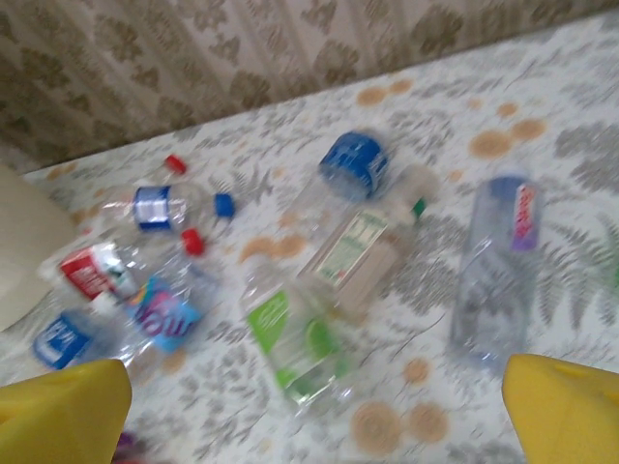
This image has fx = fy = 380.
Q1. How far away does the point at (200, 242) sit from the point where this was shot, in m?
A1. 0.452 m

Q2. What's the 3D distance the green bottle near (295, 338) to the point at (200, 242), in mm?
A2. 209 mm

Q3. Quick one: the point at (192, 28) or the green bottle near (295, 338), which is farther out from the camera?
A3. the point at (192, 28)

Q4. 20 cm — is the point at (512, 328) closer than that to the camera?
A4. no

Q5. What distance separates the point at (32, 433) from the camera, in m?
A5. 0.063 m

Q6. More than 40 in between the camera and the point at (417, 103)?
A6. no

